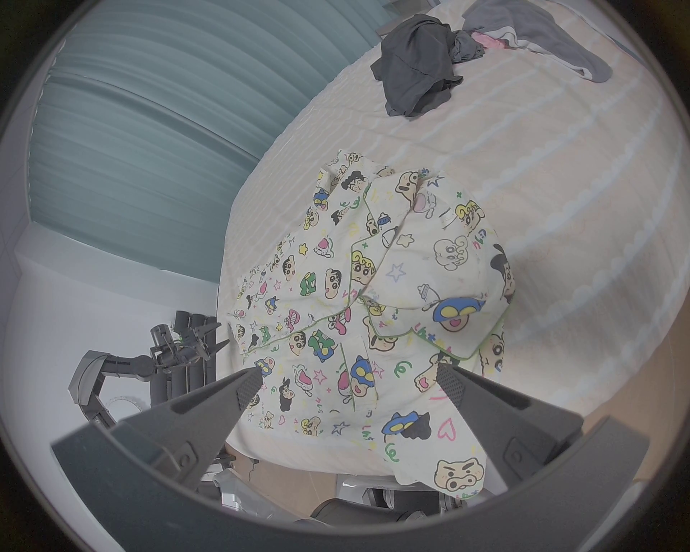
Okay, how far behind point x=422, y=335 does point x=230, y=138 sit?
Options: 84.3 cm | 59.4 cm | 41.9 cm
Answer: 84.3 cm
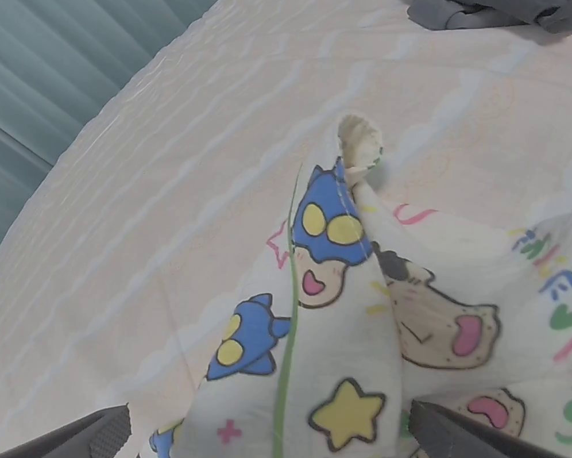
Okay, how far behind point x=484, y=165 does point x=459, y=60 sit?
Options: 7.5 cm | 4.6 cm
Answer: 4.6 cm
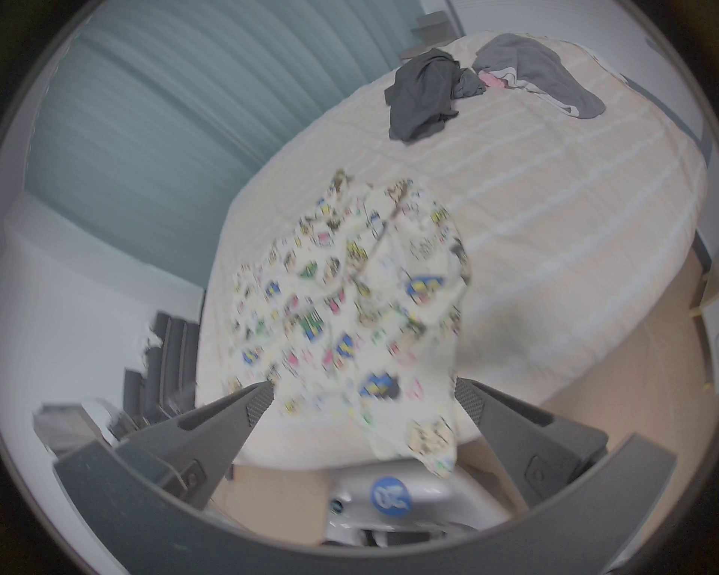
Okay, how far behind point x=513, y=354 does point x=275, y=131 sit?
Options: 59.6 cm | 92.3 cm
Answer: 92.3 cm
